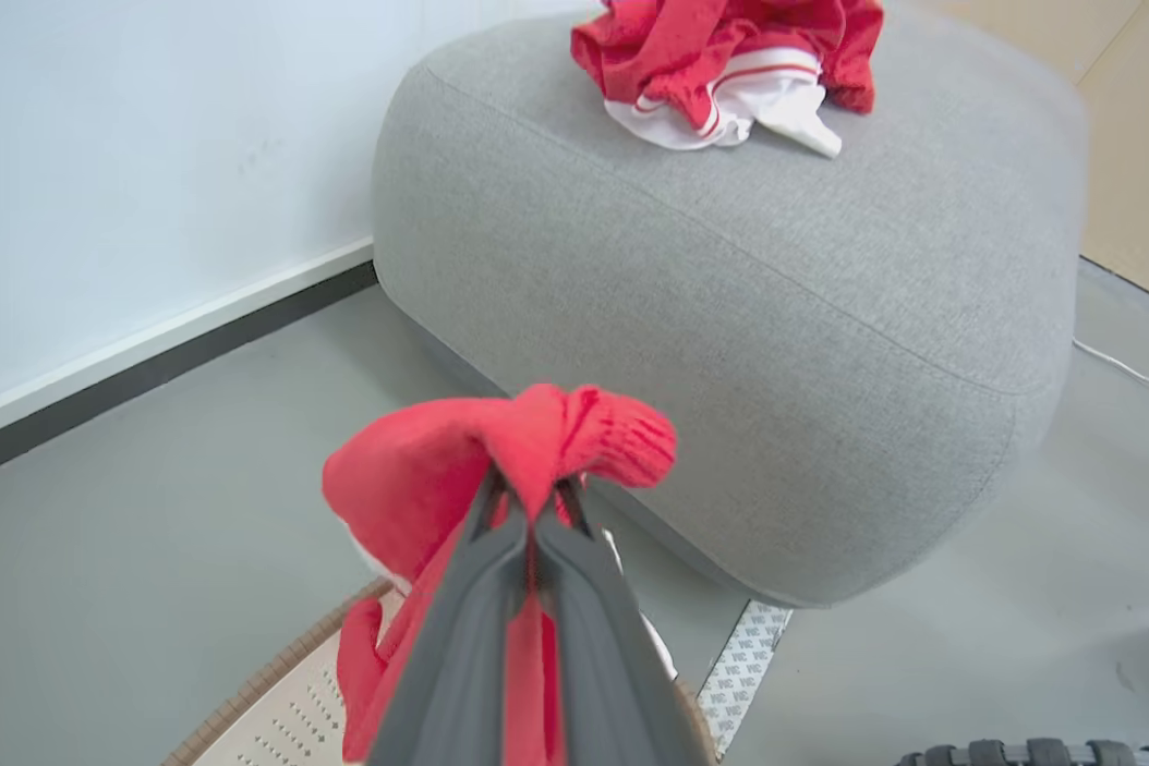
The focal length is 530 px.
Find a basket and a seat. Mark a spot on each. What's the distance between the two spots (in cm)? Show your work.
Basket: pixel (287, 719), depth ≈ 29.6 cm
Seat: pixel (746, 326), depth ≈ 33.3 cm
Offset in the image plane ≈ 36.0 cm
Depth offset = 33.3 − 29.6 = 3.7 cm
Distance = √(offset in the image plane² + depth offset²) = √(36.0² + 3.7²) = 36.2 cm
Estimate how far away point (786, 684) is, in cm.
49.4
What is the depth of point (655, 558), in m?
0.56
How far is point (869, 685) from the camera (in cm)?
50.2
